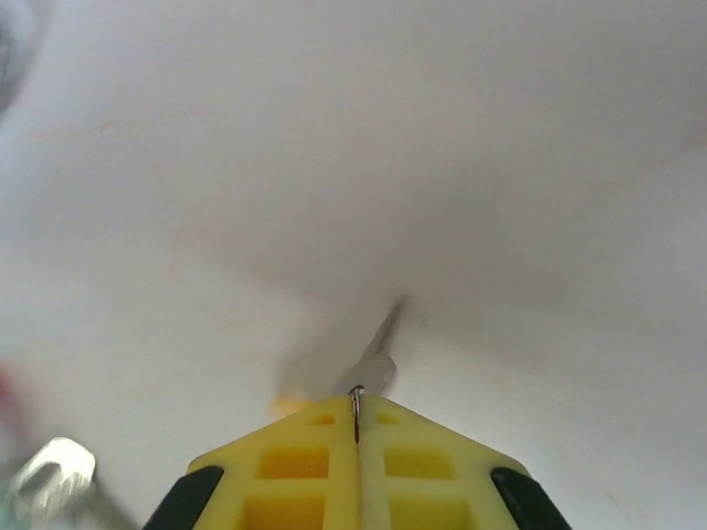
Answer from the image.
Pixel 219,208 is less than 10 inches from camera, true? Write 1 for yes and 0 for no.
1
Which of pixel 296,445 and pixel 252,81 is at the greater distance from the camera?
Pixel 252,81.
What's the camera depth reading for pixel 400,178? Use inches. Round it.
~5 inches.
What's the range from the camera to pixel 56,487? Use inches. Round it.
~7 inches.
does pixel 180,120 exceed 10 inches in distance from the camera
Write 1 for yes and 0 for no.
0
